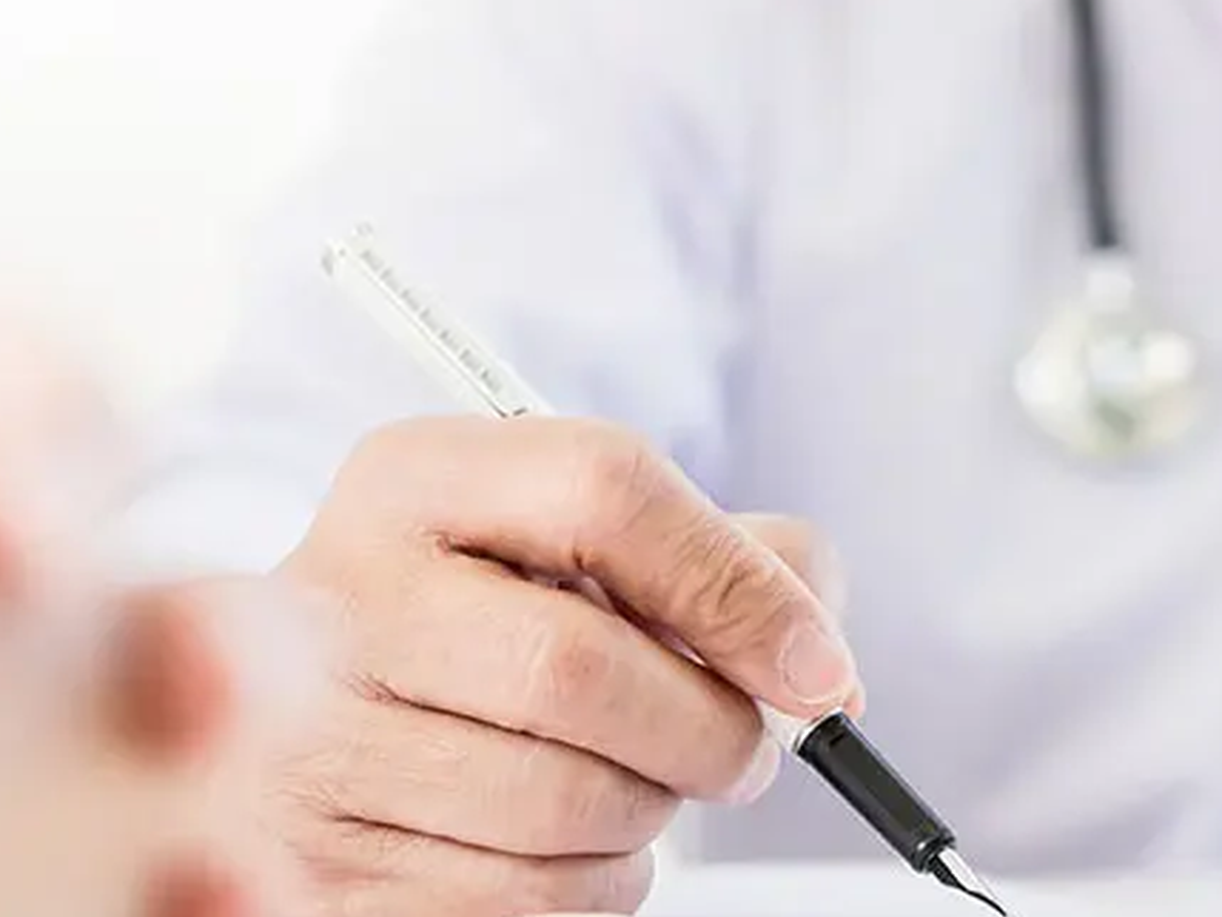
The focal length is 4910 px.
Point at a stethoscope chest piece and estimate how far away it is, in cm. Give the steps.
Pixel: (1112, 371)
Opposite edges: (1081, 271), (1143, 459)
Apparent size = sqrt((1143 - 1081)**2 + (459 - 271)**2) = 198 px
Actual size ~ 6.5 cm
Distance from the camera = focal length * actual size / apparent size = 4910 * 6.5 / 198 = 161.2 cm
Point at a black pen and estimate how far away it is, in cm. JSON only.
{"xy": [801, 739], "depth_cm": 103.5}
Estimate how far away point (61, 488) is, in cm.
53.8
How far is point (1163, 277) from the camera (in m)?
1.678
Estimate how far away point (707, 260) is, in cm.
167.8
